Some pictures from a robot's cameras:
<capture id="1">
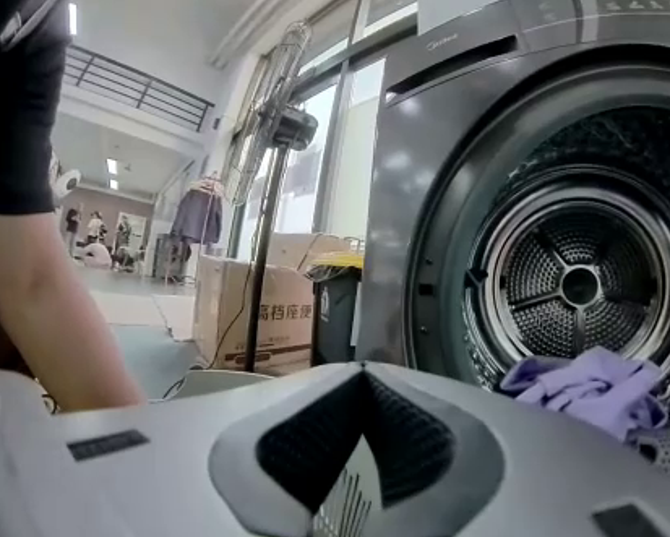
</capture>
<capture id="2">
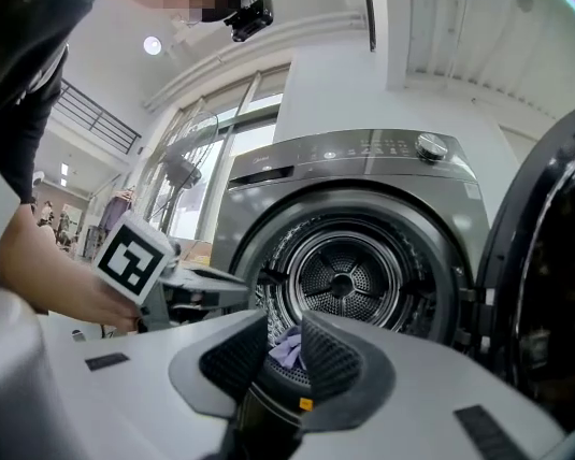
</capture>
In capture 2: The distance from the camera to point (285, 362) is 27.7cm.
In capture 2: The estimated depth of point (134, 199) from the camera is 237.5cm.
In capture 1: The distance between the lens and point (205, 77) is 376.2cm.
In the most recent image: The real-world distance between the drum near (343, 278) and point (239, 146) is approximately 217.5cm.
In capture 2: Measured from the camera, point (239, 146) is 208.5cm away.
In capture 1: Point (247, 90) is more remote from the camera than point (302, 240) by 218.8cm.
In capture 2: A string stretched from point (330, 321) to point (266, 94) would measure 328.9cm.
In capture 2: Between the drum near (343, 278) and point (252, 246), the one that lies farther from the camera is the drum near (343, 278).
